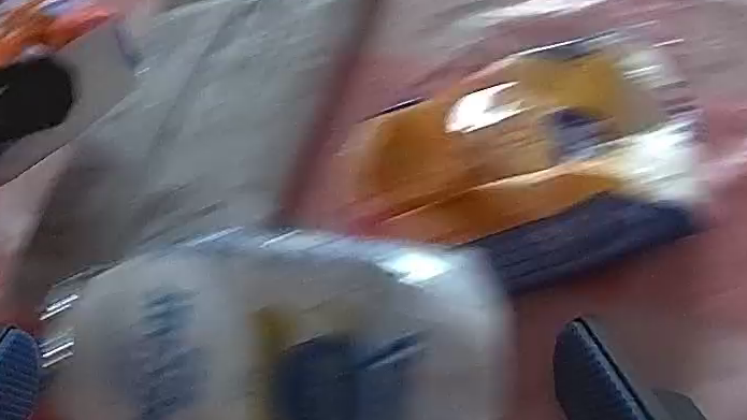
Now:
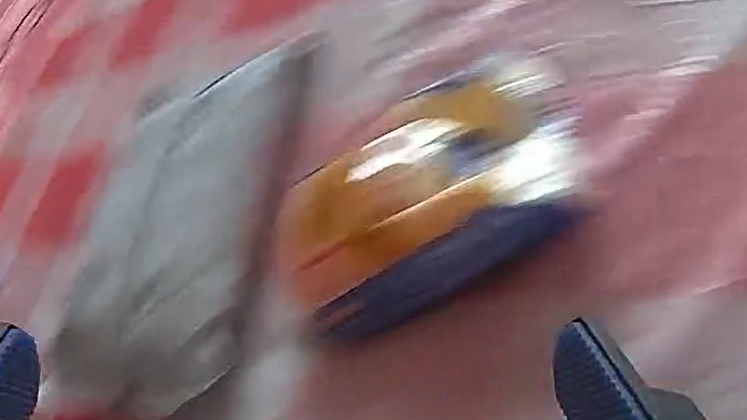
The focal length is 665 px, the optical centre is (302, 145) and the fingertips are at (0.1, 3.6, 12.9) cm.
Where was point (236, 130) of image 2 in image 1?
[291, 47]
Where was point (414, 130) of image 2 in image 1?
[517, 92]
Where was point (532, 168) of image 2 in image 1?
[657, 165]
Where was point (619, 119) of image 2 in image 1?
[740, 137]
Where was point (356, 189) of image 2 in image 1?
[448, 142]
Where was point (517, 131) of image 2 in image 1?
[642, 121]
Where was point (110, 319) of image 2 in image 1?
[111, 230]
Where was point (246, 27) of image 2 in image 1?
out of view
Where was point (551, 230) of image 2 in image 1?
[668, 237]
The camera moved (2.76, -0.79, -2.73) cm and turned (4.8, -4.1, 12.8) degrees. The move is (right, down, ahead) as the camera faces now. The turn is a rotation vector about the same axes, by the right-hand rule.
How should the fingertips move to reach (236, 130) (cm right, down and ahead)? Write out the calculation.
In image 1: (291, 47)
Lens distortion: small
Corrected for the turn = (291, 47) rotated by (-4.8, 4.1, -12.8) degrees = (323, 102)
Parallax in x = 323 - 236 = 87 px
Pixels from centre = 323 - 302 = 21 px
Depth = (focal length * move right - pixels from centre * move ahead) / parallax = (665 * 2.76 - 21 * (-2.73)) / 87 = (1835.4 - (-57.33)) / 87 = 1892.73 / 87 = 21.8 cm
Right of the camera = (x - centre x) * depth / focal length = (236 - 302) * 21.8 / 665 = -2.2 cm
Down from the camera = (y - centre y) * depth / focal length = (130 - 145) * 21.8 / 665 = -0.5 cm
From the fingertips = (right, down, depth) - fingertips = (-2.2, -0.5, 21.8) - (0.1, 3.6, 12.9) = (-2.3, -4.1, 8.9) cm
Would closing now pinch that exact spot? no
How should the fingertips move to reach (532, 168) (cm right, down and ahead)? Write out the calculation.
In image 1: (657, 165)
Lens distortion: too large to triangulate
Estimated depth ~ 14.2 cm
Right of the camera ~ 5.1 cm
Down from the camera ~ 0.5 cm
From the fingertips = (right, down, depth) - fingertips = (5.1, 0.5, 14.2) - (0.1, 3.6, 12.9) = (5.0, -3.1, 1.3) cm
Would closing now pinch that exact spot? no
